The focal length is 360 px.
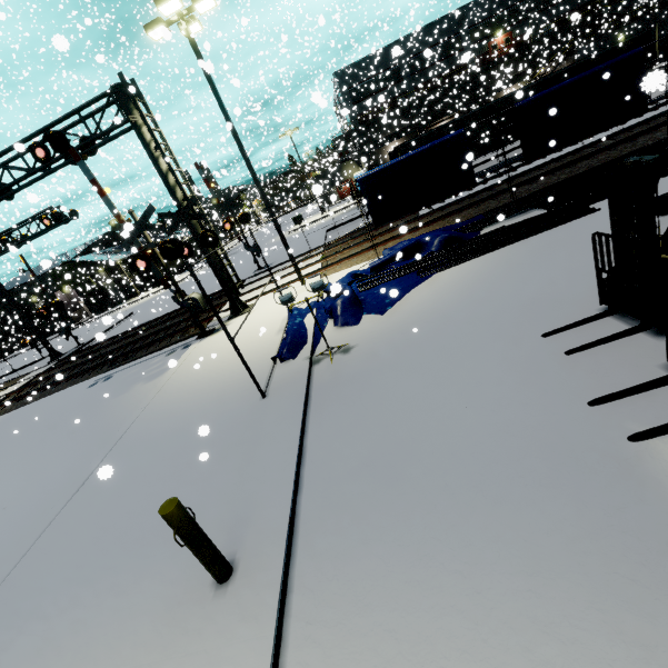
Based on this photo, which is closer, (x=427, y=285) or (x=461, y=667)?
(x=461, y=667)

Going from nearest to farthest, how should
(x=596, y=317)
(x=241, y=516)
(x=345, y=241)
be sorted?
(x=241, y=516) < (x=596, y=317) < (x=345, y=241)

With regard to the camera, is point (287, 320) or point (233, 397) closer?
point (233, 397)

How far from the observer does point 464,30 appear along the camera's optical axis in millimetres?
44860

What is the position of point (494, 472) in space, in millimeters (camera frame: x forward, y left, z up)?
(3969, -1767, -1542)

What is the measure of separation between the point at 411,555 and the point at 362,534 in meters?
0.61

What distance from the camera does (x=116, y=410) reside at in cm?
1130

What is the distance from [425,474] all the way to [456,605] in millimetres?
1429

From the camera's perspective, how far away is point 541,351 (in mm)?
5471

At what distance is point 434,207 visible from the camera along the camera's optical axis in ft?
61.8

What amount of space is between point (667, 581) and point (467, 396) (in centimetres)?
278

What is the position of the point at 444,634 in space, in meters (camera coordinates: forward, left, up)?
(2.86, -0.88, -2.41)

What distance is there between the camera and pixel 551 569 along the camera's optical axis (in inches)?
117

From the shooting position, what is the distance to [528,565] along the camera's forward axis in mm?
3072

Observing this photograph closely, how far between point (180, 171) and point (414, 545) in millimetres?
14517

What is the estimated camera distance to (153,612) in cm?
388

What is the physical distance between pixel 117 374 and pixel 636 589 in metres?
17.6

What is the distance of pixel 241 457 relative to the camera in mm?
5830

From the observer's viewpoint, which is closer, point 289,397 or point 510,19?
point 289,397

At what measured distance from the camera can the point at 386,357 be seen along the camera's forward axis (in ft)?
23.6

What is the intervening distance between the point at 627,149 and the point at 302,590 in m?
17.8

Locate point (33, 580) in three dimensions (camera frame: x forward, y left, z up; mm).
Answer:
(5142, 4460, -3668)

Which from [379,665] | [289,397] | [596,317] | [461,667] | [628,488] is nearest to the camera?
[461,667]
